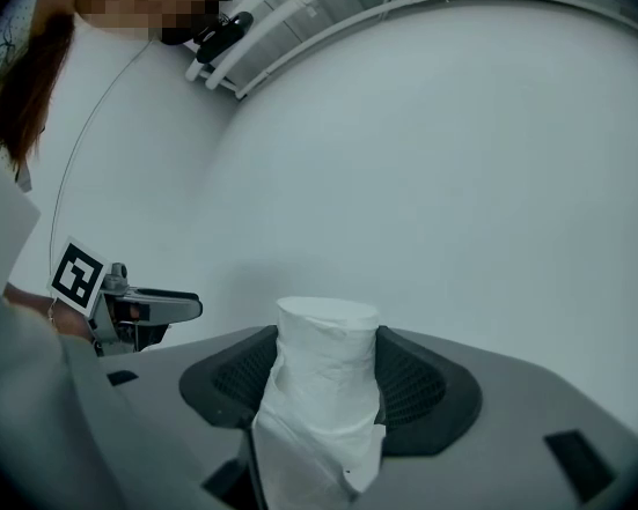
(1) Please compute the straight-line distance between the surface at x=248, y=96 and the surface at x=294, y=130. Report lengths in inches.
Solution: 43.5 inches
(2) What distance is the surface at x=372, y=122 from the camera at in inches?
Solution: 12.2 inches
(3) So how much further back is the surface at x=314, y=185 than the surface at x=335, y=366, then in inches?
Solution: 10.9 inches
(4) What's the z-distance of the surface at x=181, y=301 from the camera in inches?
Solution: 7.5 inches
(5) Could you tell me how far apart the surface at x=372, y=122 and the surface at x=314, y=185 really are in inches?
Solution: 7.7 inches
